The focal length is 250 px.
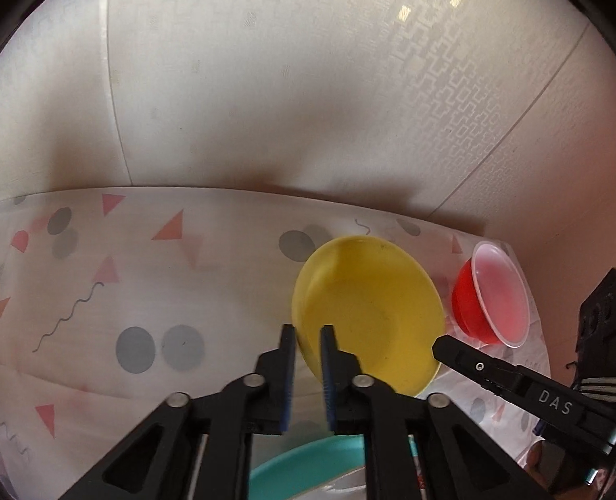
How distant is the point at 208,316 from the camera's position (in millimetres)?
152

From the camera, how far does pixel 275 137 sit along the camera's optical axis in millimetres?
194

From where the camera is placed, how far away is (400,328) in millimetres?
171

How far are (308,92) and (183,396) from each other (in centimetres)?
19.8

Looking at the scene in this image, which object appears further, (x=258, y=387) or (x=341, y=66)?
(x=341, y=66)

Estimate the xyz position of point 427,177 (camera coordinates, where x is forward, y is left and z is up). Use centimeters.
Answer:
(26.8, -14.5, 9.0)

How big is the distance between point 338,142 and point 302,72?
0.08 metres

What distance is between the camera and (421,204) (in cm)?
31.5

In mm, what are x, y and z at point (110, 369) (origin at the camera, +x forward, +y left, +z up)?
(109, 130, -75)

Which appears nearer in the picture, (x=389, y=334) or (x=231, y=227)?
(x=389, y=334)

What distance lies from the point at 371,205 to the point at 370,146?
9.5cm

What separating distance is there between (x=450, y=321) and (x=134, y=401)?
27.7 cm

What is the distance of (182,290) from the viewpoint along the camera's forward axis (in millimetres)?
155

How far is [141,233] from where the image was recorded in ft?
0.54

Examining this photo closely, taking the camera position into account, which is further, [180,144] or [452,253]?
[452,253]

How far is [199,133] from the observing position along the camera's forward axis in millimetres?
172

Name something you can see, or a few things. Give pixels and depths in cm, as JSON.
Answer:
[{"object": "teal plate", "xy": [308, 461], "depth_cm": 11.3}, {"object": "yellow bowl", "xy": [368, 308], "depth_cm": 17.8}, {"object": "patterned tablecloth", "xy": [147, 268], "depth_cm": 15.4}]

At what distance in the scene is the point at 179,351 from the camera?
13.3cm
